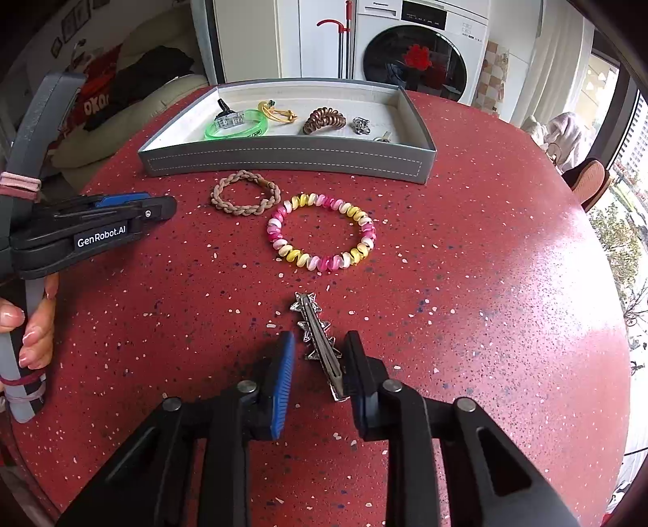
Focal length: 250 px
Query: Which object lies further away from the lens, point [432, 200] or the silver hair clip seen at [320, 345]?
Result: point [432, 200]
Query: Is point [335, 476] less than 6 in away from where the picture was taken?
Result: yep
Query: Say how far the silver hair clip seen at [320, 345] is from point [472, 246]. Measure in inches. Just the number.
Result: 5.4
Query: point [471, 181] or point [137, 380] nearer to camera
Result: point [137, 380]
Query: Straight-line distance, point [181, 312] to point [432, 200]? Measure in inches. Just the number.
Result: 8.2
